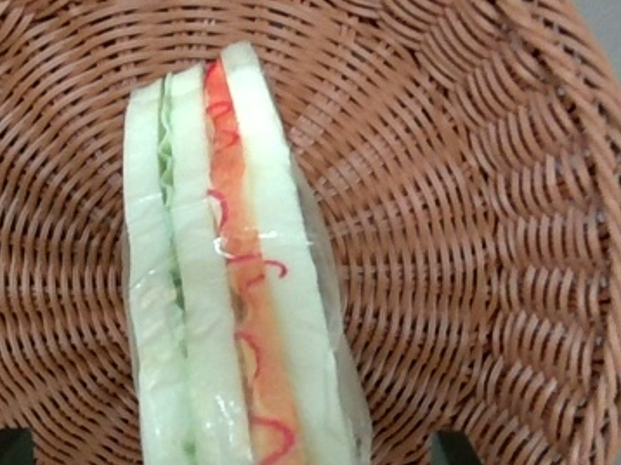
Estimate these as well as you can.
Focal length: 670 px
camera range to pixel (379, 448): 0.265 metres
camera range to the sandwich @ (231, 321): 0.160 metres
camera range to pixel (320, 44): 0.240 metres
